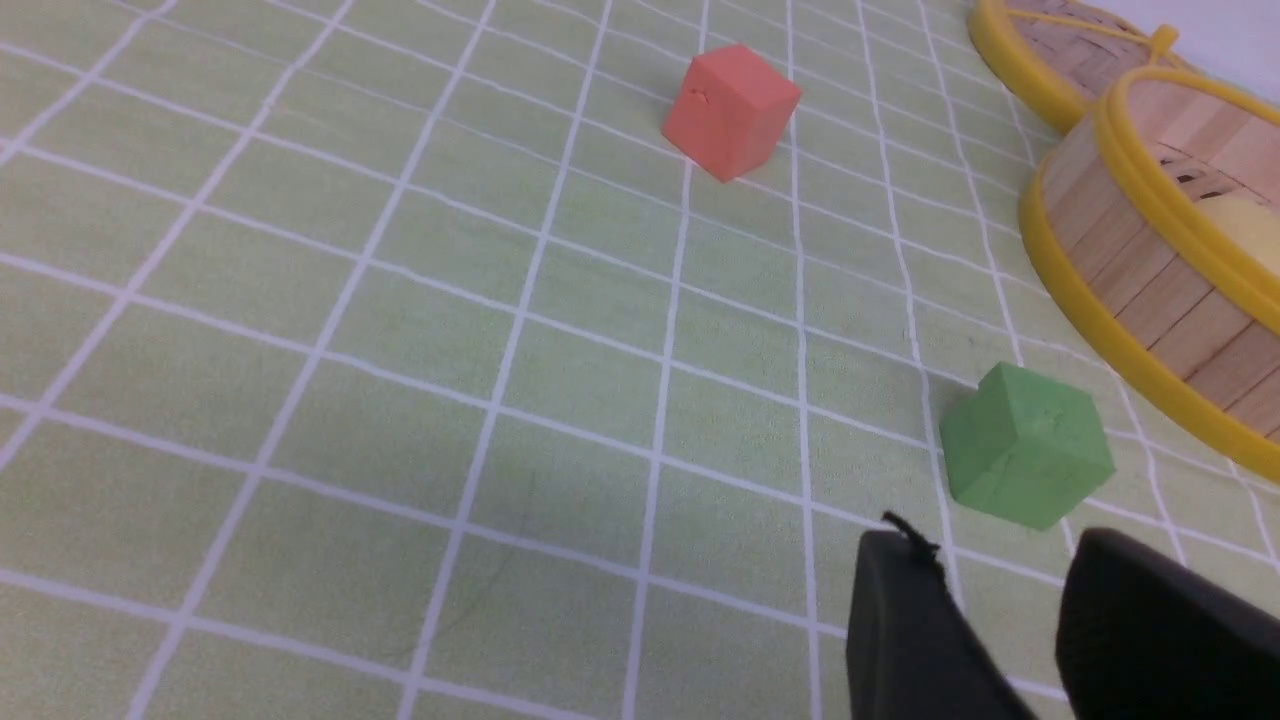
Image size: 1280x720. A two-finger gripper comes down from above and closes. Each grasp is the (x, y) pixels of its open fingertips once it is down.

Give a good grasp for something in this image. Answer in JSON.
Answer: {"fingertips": [[939, 369], [986, 536]]}

